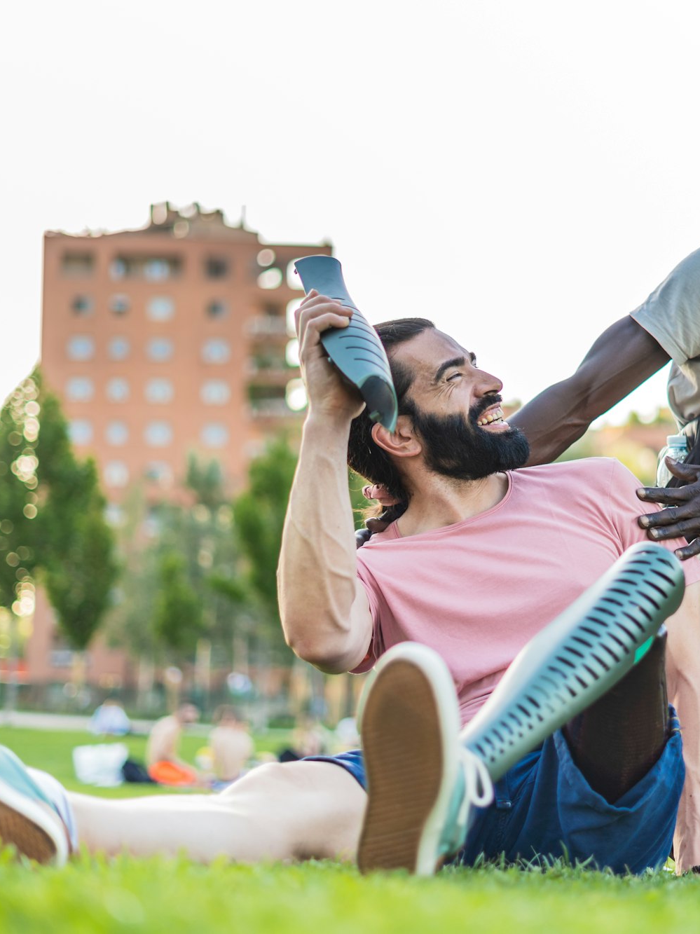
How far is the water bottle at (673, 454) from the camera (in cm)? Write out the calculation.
Edge pixels: (683, 434), (656, 487)
Physical span ≈ 16.6 cm
Apparent span = √((683 - 656)² + (487 - 434)²) = 59 px
Focal length ≈ 1340 px
Distance = focal length · physical span / apparent span = 1340 · 16.6 / 59 = 377.0 cm
